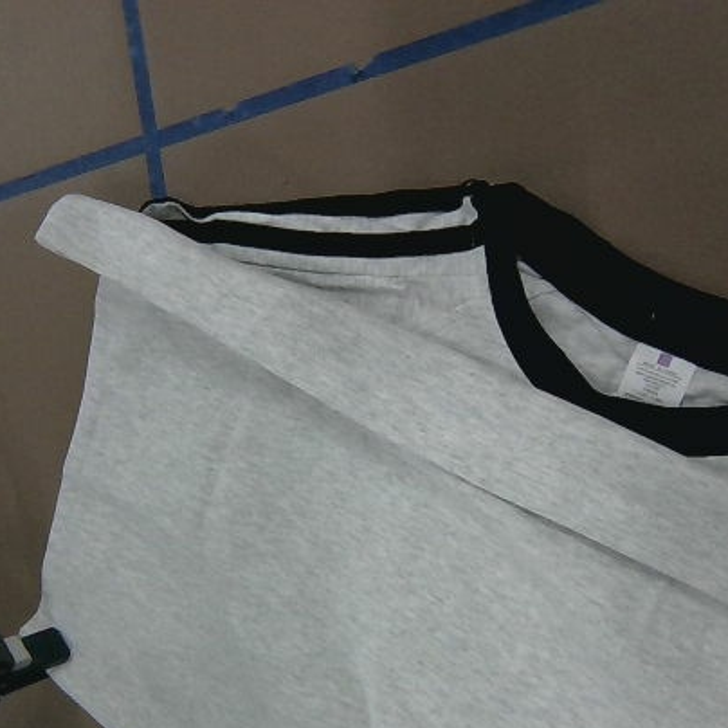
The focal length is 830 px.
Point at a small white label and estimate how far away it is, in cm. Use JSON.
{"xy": [656, 377], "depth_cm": 34.9}
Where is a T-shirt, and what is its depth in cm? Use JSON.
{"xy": [417, 599], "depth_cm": 39.9}
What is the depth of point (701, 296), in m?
0.339
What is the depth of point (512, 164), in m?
0.369
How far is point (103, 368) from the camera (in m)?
0.470
